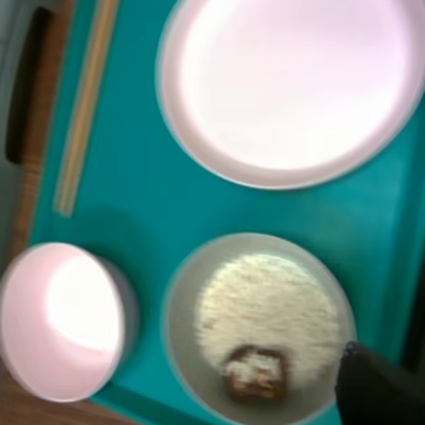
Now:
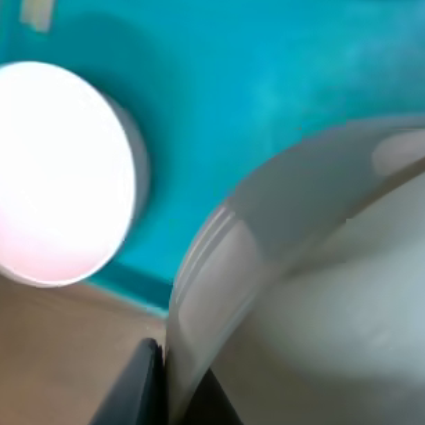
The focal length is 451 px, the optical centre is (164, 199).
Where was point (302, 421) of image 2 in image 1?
out of view
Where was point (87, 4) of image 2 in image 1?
[97, 199]
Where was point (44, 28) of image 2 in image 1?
[68, 215]
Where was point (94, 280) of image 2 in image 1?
[99, 401]
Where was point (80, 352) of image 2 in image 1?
out of view
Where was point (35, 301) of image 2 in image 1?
[55, 422]
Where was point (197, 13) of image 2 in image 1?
[167, 205]
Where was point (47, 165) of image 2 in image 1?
[67, 311]
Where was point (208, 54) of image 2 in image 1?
[175, 232]
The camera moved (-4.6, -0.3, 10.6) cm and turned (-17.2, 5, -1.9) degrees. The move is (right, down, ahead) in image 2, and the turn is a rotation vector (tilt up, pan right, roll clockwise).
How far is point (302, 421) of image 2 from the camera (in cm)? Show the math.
Same point in image 1: out of view, so can't triangulate
Estimated depth ≈ 12.1 cm
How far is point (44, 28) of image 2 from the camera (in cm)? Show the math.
Same point in image 1: (68, 215)
Lens distortion: small
Without the rotation = (68, 215) rotated by (17.2, -5, 1.9) degrees = (23, 71)
Shift in y = 71 - 28 = 43 px
Pixels from centre = 71 - 199 = -128 px
Depth = (focal length × move down - pixels from centre × move ahead) / shift = (451 × (-0.3) - (-128) × 10.6) / 43 = (-135.3 - (-1356.8)) / 43 = 1221.5 / 43 = 28.4 cm
